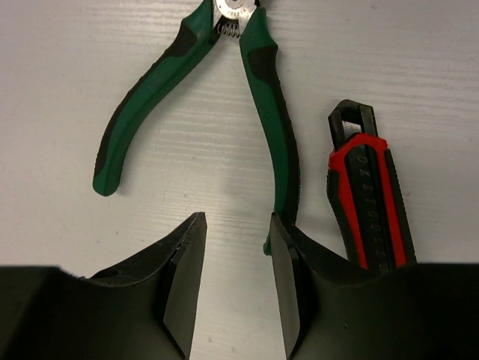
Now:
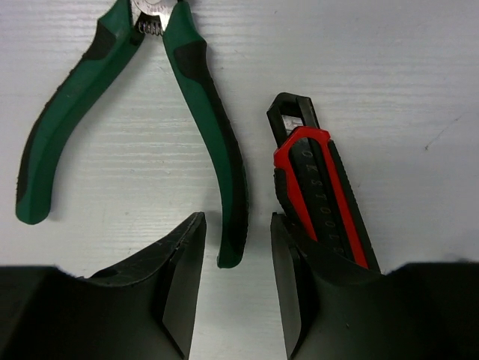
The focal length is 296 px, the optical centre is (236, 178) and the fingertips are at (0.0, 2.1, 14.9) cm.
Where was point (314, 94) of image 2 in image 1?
[376, 103]
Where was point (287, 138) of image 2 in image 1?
[344, 143]
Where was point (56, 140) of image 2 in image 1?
[132, 125]
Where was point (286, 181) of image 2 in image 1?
[338, 183]
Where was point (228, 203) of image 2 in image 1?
[281, 197]
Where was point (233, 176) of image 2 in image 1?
[289, 173]
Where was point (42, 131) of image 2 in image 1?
[123, 117]
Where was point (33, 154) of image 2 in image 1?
[113, 136]
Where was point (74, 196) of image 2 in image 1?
[141, 175]
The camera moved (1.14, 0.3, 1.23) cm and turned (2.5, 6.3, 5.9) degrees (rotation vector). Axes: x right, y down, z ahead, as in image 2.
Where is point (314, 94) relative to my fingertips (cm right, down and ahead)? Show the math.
In image 1: (376, 103)
Lens distortion: small
With the camera's turn undone = (376, 103) rotated by (-2.5, -6.3, -5.9) degrees = (330, 108)
Parallax in x = 330 − 314 = 16 px
Pixels from centre = 330 − 236 = 94 px
Depth = (focal length × move right − pixels from centre × move ahead) ÷ parallax = (296 × 1.14 − 94 × 1.23) ÷ 16 = (337.44 − 115.62) ÷ 16 = 221.82 ÷ 16 = 13.9 cm
Right of the camera = (x − centre x) × depth ÷ focal length = (314 − 236) × 13.9 ÷ 296 = 3.7 cm
Down from the camera = (y − centre y) × depth ÷ focal length = (94 − 178) × 13.9 ÷ 296 = -3.9 cm
From the fingertips = (right, down, depth) − fingertips = (3.7, -3.9, 13.9) − (0.0, 2.1, 14.9) = (3.7, -6.0, -1.0) cm
Between the fingers? no
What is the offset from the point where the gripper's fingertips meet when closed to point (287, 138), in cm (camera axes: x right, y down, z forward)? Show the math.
In image 1: (344, 143)
Lens distortion: small
With the camera's turn undone = (344, 143) rotated by (-2.5, -6.3, -5.9) degrees = (305, 148)
Parallax in x = 305 − 287 = 18 px
Pixels from centre = 305 − 236 = 69 px
Depth = (focal length × move right − pixels from centre × move ahead) ÷ parallax = (296 × 1.14 − 69 × 1.23) ÷ 18 = (337.44 − 84.87) ÷ 18 = 252.57 ÷ 18 = 14.0 cm
Right of the camera = (x − centre x) × depth ÷ focal length = (287 − 236) × 14.0 ÷ 296 = 2.4 cm
Down from the camera = (y − centre y) × depth ÷ focal length = (138 − 178) × 14.0 ÷ 296 = -1.9 cm
From the fingertips = (right, down, depth) − fingertips = (2.4, -1.9, 14.0) − (0.0, 2.1, 14.9) = (2.4, -4.0, -0.9) cm
Between the fingers? no
